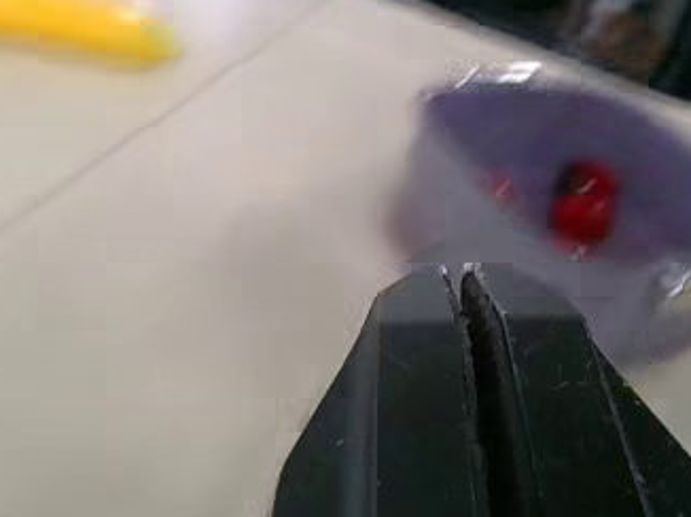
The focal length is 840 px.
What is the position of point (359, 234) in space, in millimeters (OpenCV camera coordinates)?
(7, -12, 412)

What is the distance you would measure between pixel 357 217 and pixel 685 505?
0.365 meters

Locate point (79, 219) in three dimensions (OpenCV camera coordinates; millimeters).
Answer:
(-118, -17, 376)

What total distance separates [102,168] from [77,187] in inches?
0.85

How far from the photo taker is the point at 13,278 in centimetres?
33.8

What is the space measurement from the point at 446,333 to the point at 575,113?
39.7 cm

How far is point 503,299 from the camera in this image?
3.07 inches

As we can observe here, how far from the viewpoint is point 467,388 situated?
2.67 inches

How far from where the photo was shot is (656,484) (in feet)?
0.202

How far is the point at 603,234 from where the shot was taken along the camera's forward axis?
42.1 centimetres

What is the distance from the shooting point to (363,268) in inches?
15.41

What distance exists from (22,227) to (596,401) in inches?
13.27

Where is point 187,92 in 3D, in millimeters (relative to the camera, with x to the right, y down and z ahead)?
(-92, -97, 489)

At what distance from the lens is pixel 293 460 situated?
2.67 inches

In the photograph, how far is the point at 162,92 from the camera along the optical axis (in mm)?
483

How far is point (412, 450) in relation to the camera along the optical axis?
0.063 m

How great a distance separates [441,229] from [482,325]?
28.7 cm
